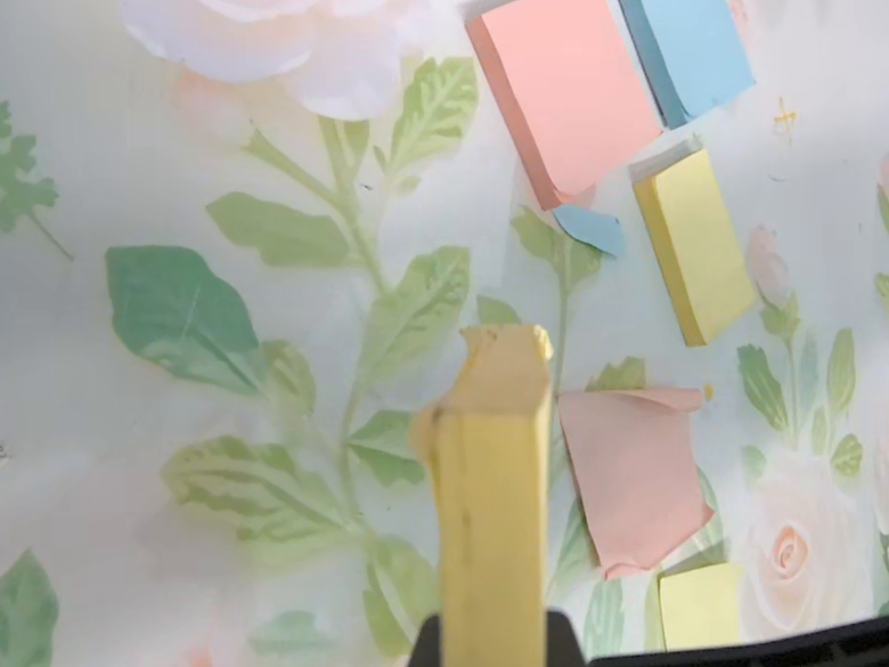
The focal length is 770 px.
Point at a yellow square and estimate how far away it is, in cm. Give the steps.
Position in the image: (682, 202)
Endpoints: (670, 166), (724, 328)
Span in the image = √((724 - 670)² + (328 - 166)²) = 171 px
Physical span ≈ 7.8 cm
Distance from the camera = focal length · physical span / span in the image = 770 · 7.8 / 171 = 35.1 cm
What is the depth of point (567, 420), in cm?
30.4
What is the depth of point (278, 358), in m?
0.232
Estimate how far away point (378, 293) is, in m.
0.258
